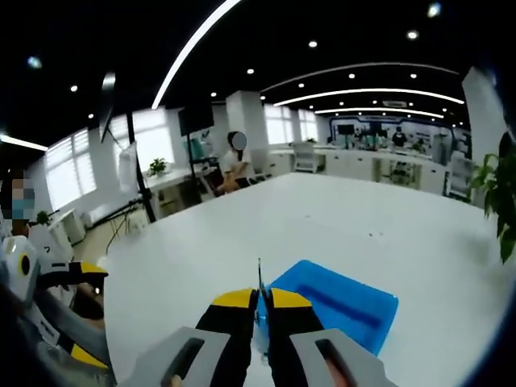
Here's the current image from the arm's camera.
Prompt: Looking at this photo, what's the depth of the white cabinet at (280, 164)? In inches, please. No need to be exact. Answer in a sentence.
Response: In camera coordinates, the white cabinet at (280, 164) has a depth of 132 in.

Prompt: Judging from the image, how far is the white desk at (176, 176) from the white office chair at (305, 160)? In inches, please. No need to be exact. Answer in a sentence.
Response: The distance from the white desk at (176, 176) to the white office chair at (305, 160) is 84 in.

